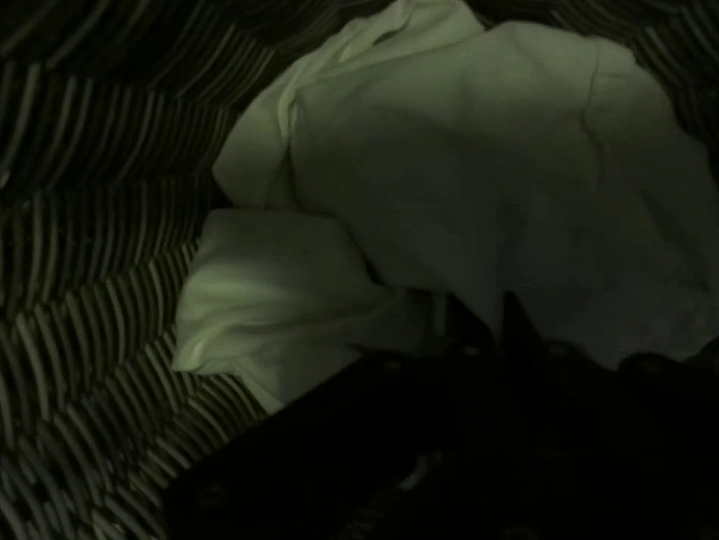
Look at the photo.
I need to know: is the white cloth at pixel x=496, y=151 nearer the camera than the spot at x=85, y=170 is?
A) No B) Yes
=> A
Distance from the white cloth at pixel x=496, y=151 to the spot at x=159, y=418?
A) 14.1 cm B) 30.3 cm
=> A
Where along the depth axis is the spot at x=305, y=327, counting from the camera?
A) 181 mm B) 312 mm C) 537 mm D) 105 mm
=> A
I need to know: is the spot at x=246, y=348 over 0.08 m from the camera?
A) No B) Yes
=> B
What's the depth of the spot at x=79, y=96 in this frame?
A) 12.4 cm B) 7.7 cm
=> A
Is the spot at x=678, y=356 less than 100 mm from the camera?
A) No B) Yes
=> A
